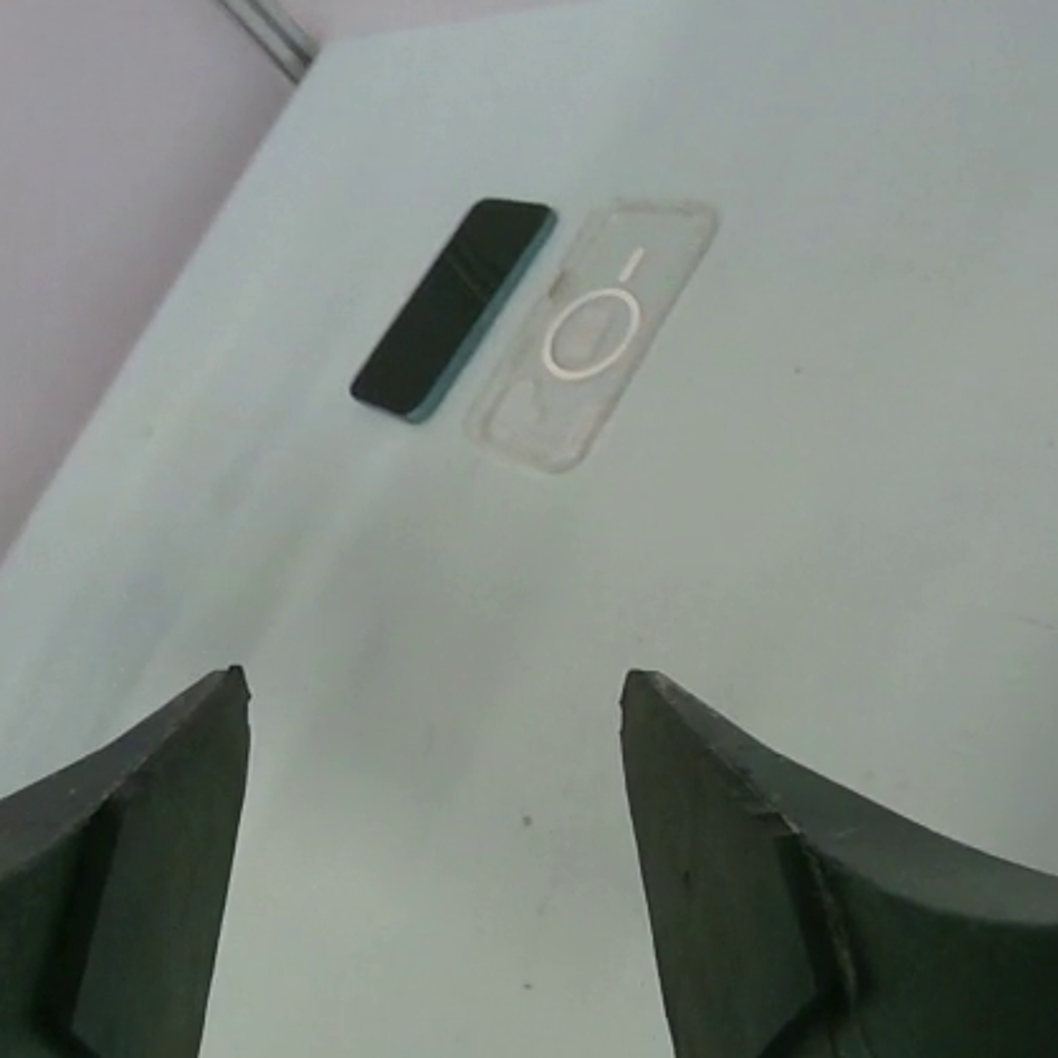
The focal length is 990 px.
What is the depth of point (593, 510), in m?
0.447
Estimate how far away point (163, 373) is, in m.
0.778
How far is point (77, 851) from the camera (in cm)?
8.2
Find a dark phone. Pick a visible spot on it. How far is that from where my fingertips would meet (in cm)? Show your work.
Where the fingertips would meet: at (433, 690), depth ~ 14.9 cm
Dark phone: at (434, 337), depth ~ 56.2 cm
Ahead = object depth - fingertip depth = 56.2 - 14.9 = 41.3 cm
Right of the fingertips ~ -0.3 cm
Down from the fingertips ~ -15.3 cm
Distance = sqrt(ahead**2 + right**2 + down**2) = sqrt(41.3**2 + (-0.3)**2 + (-15.3)**2) = 44.0 cm
